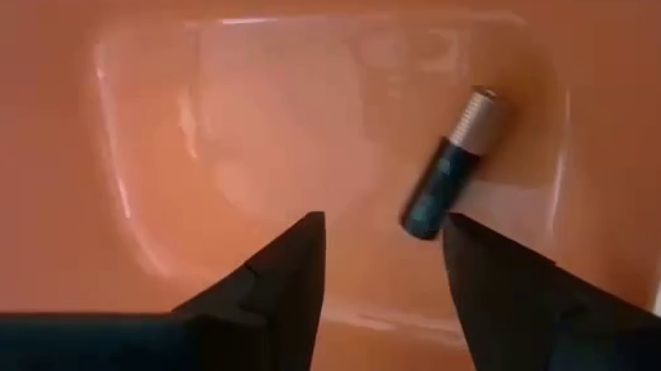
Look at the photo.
> How long is the silver-and-black cylindrical battery @ (465, 146), in centimeters? Round it. Just the number.
5
